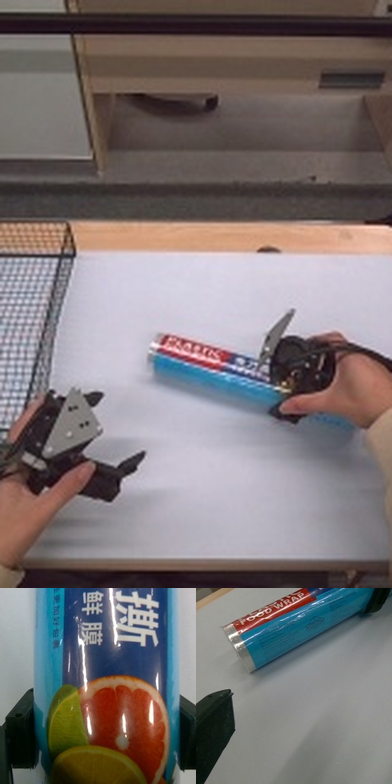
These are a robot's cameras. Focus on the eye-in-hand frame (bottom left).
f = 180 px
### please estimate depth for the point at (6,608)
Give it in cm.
Its depth is about 10 cm.

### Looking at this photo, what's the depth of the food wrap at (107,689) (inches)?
Maybe 2 in.

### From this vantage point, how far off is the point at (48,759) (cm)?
I'd estimate 6 cm.

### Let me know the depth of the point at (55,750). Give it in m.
0.06 m.

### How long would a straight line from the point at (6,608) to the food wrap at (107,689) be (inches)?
Roughly 3 in in a straight line.

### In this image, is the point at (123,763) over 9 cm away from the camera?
Nope

